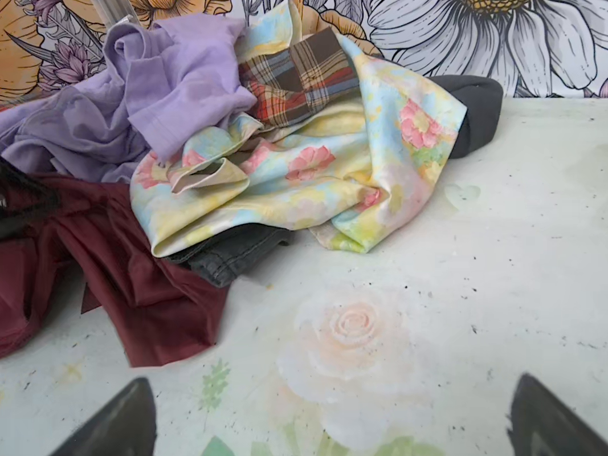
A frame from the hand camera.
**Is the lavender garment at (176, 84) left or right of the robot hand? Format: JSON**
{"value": "left"}

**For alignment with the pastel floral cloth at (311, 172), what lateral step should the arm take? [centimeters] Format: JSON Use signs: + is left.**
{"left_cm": 1.6}

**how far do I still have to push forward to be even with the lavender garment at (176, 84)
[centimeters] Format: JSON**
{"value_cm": 33.7}

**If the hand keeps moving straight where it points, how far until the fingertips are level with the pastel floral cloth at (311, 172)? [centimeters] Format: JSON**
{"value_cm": 24.8}

